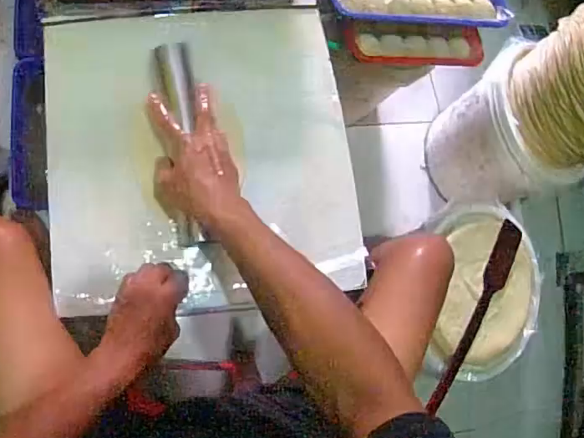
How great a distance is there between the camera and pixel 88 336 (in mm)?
525

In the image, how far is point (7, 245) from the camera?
0.559m

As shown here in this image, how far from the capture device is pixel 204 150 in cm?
55.5

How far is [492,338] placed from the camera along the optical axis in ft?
2.696
